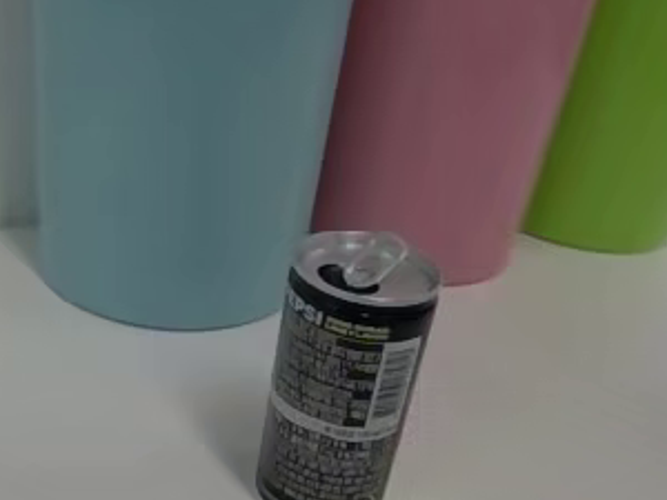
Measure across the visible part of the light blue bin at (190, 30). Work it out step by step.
Physical size ≈ 14.1 cm
Opposite edges: (37, 55), (332, 95)
Size in the image = √((332 - 37)² + (95 - 55)²) = 298 px
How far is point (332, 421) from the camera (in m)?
0.308
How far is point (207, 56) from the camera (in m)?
0.376
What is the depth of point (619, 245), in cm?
60.4
